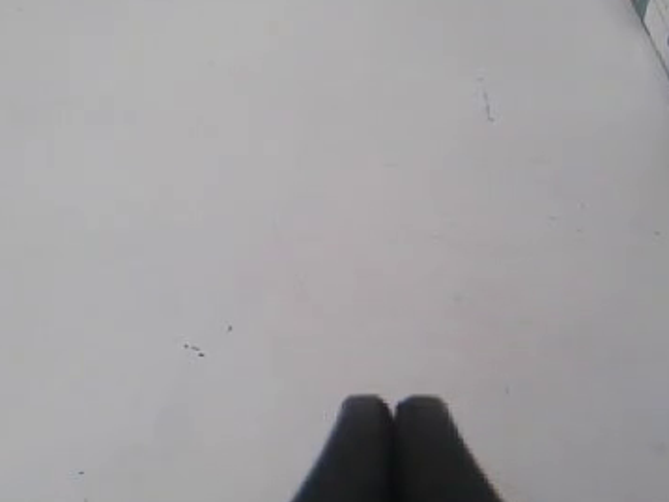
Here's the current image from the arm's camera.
Which object has the greater depth, the spot at pixel <141, 295> or the spot at pixel <559, 28>? Answer in JSON. -> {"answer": "spot at pixel <559, 28>"}
The spot at pixel <625, 428> vs the spot at pixel <477, 178>: is the first one farther from the camera? Answer in JSON. -> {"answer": false}
What distance separates the spot at pixel <96, 90> from the camera in inches? Answer in JSON. -> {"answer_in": 17.6}
Which is closer to where the photo was taken from, the spot at pixel <548, 195> or the spot at pixel <10, 385>? Answer in JSON. -> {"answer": "spot at pixel <10, 385>"}
how far is it the spot at pixel <96, 90> to the spot at pixel <10, 385>
In inches, please. Answer in JSON. -> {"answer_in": 7.4}
From the spot at pixel <477, 178>, how far is the spot at pixel <141, 295> in inches? Answer in JSON. -> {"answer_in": 6.5}
